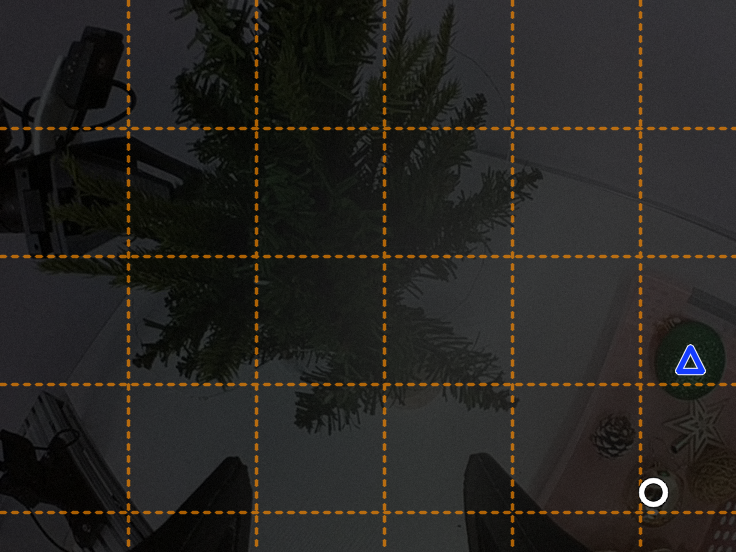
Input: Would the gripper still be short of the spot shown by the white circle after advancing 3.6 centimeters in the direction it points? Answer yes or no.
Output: Yes.
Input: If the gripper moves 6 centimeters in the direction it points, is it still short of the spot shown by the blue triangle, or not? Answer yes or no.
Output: Yes.
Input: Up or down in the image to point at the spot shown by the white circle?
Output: down
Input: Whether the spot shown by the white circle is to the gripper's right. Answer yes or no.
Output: Yes.
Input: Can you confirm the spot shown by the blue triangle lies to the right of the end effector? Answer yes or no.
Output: Yes.
